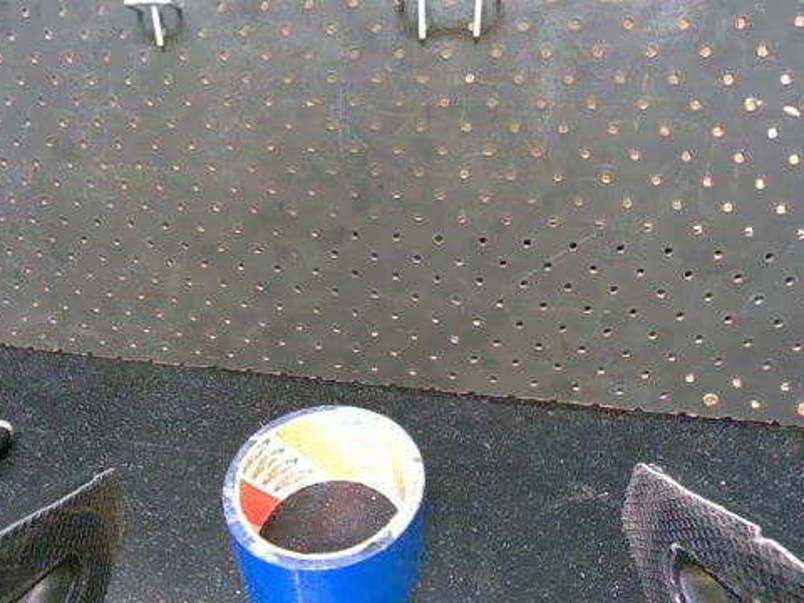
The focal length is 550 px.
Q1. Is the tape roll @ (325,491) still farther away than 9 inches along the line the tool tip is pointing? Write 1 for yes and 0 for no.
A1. 0

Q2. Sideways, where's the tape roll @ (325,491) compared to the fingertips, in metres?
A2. left by 0.030 metres

